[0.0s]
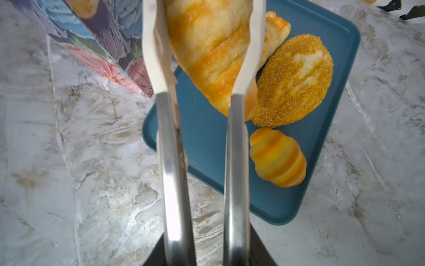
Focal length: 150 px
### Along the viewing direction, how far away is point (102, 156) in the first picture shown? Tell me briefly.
Roughly 24.4 cm.

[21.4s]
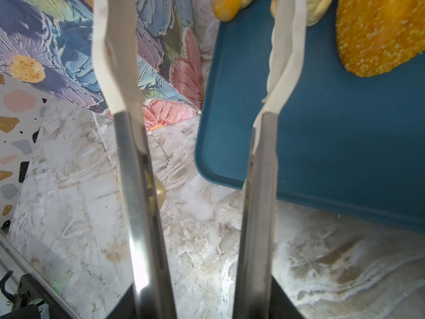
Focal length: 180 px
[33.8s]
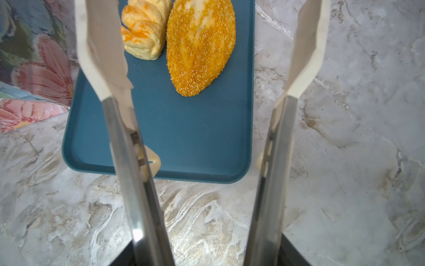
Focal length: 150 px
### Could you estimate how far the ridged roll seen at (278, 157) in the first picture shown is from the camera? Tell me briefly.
Depth: 19.6 cm.

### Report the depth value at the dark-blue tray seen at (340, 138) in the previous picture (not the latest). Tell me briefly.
17.2 cm, roughly.

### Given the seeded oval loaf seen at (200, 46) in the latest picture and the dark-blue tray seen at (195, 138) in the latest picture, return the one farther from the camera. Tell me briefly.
Probably the dark-blue tray.

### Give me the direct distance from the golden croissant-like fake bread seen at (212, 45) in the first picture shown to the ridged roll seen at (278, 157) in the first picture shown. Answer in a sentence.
It's about 15.7 cm.

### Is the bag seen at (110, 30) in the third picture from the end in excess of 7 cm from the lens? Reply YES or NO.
YES.

